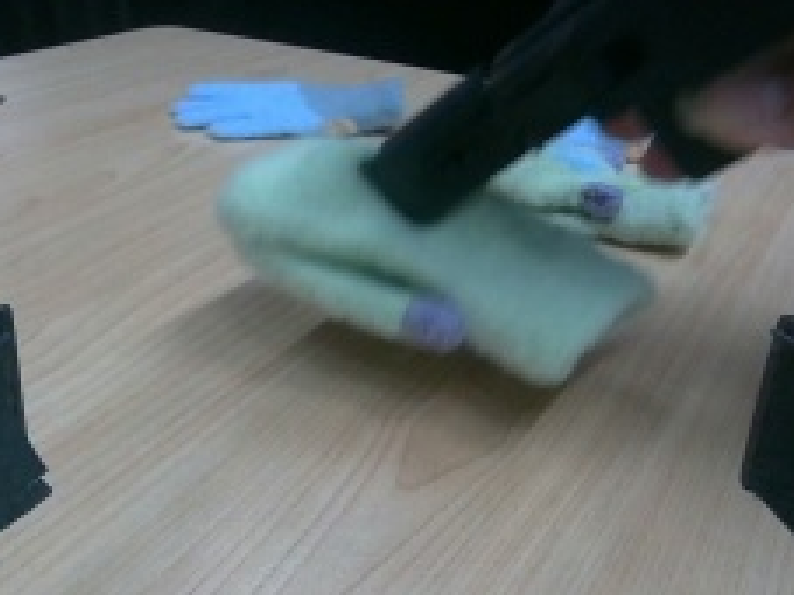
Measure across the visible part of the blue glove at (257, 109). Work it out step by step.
Actual size ≈ 12.9 cm
Endpoints: (173, 111), (400, 107)
Apparent size = √((400 − 173)² + (111 − 107)²) = 227 px
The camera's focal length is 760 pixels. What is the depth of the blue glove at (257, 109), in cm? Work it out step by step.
Depth = focal length × actual size / apparent size = 760 × 12.9 / 227 = 43.2 cm
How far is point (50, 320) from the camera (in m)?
0.253
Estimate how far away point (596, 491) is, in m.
0.188
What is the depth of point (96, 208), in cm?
33.2
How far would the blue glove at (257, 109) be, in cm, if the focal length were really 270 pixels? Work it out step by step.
Depth = focal length × actual size / apparent size = 270 × 12.9 / 227 = 15.3 cm
